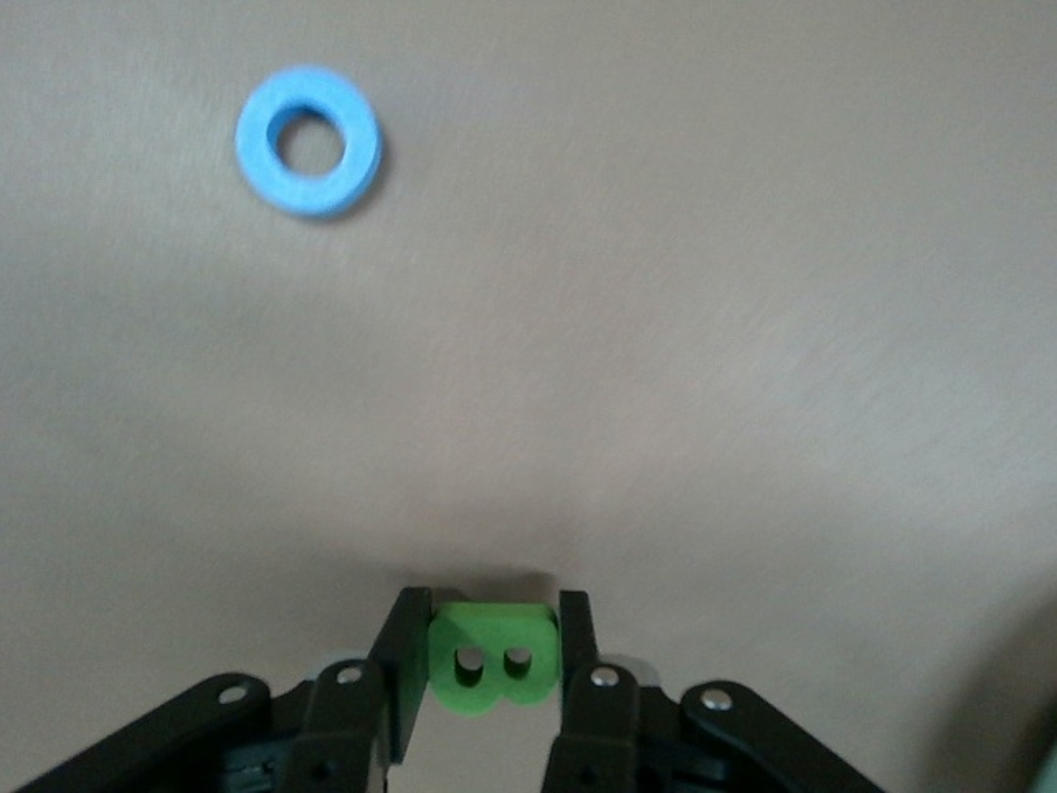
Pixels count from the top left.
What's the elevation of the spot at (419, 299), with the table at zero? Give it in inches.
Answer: approximately 0.0 in
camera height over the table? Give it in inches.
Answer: approximately 6.1 in
